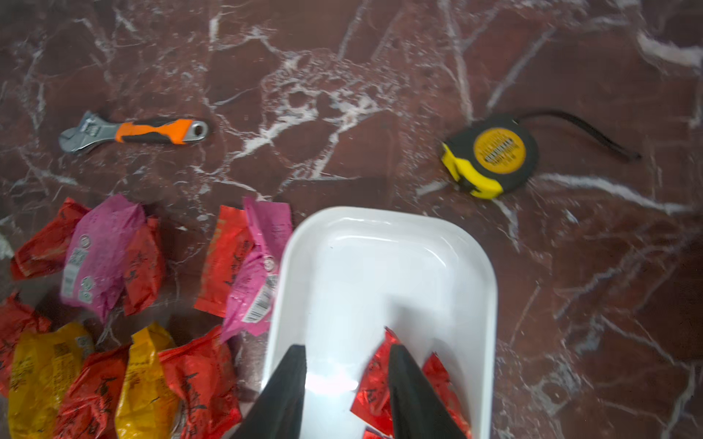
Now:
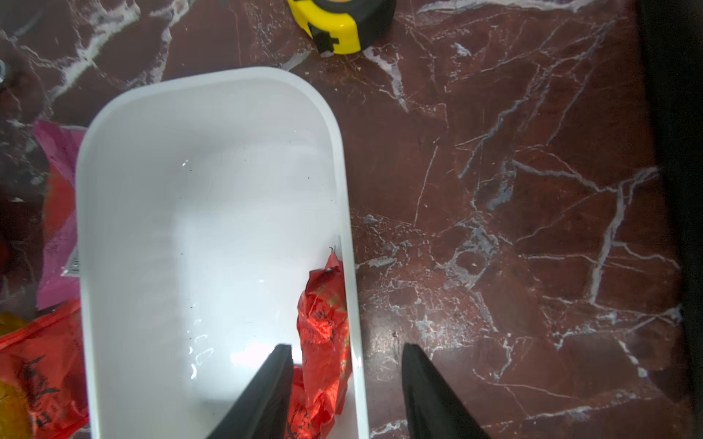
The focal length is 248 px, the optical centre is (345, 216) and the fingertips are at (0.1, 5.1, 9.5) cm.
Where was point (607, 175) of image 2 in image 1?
[682, 352]
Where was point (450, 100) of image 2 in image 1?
[556, 253]
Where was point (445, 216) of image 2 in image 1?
[537, 346]
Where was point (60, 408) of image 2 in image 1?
[205, 423]
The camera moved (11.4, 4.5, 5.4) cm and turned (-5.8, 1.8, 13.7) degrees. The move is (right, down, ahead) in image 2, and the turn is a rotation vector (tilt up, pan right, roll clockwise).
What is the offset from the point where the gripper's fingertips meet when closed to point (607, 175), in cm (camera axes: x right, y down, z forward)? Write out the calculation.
Same point in image 1: (682, 352)
Lens distortion: small, but non-square pixels can throw off triangulation
Depth ≈ 17.8 cm
Right of the camera ≈ 18.9 cm
Down from the camera ≈ -2.7 cm
From the fingertips = (right, down, depth) − fingertips = (18.9, -2.7, 17.8) − (0.1, 5.1, 9.5) = (18.8, -7.8, 8.3) cm
Is that point where the fingertips would close? no
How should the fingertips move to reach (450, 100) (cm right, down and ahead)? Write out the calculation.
Same point in image 1: (556, 253)
Lens distortion: small
With the camera's turn undone = (556, 253) rotated by (5.8, -1.8, -13.7) degrees = (543, 179)
Parallax in x = 543 − 450 = 93 px
Pixels from centre = 543 − 345 = 198 px
Depth = (focal length × move right − pixels from centre × move ahead) ÷ parallax = (248 × 11.4 − 198 × 5.4) ÷ 93 = (2827.2 − 1069.2) ÷ 93 = 1758 ÷ 93 = 18.9 cm
Right of the camera ≈ 8.1 cm
Down from the camera ≈ -8.3 cm
From the fingertips = (right, down, depth) − fingertips = (8.1, -8.3, 18.9) − (0.1, 5.1, 9.5) = (8.0, -13.4, 9.4) cm
Is that point where the fingertips would close? no
